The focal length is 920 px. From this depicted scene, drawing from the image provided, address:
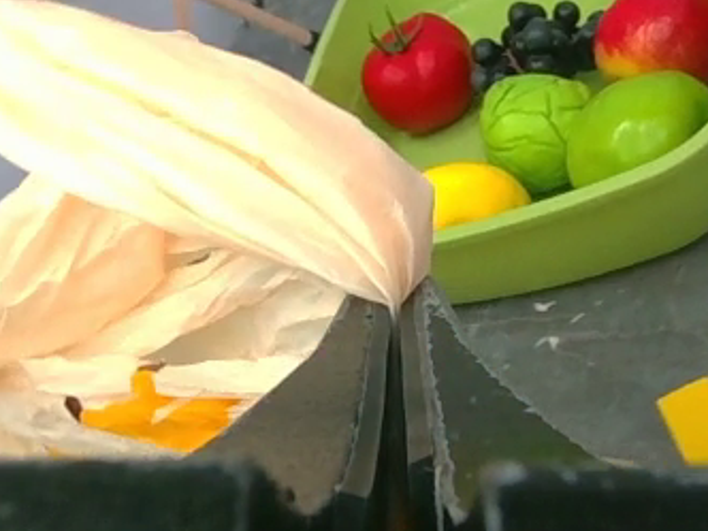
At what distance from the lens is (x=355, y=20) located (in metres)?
0.662

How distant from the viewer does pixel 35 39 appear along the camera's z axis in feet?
0.525

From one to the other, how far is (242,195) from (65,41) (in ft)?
0.144

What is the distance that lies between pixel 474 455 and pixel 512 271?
0.391 m

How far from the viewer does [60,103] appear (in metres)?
0.157

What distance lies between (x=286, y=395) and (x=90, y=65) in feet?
0.278

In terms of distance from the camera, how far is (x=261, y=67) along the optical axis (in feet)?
0.508

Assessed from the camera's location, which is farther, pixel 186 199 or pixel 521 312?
pixel 521 312

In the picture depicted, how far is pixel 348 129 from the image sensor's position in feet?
0.479

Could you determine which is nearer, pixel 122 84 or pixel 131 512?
pixel 131 512

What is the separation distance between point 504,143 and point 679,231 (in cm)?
10.7

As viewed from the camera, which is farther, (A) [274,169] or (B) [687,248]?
(B) [687,248]

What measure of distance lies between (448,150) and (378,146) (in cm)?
47.3

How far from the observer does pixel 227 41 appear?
0.937 meters

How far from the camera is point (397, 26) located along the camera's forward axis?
623mm

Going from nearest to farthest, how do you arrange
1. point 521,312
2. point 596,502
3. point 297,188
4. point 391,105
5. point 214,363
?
point 596,502
point 297,188
point 214,363
point 521,312
point 391,105

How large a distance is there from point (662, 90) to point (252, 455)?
15.43 inches

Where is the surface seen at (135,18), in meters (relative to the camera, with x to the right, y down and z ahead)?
(-0.217, -0.248, 0.916)

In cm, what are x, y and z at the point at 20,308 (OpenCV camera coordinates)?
(-7.7, 0.9, 21.9)

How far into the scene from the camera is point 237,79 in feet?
0.497

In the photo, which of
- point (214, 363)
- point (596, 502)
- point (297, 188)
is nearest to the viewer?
point (596, 502)

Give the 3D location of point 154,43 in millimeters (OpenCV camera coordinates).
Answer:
(-34, -38, 156)

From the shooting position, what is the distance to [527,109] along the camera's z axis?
1.600 feet
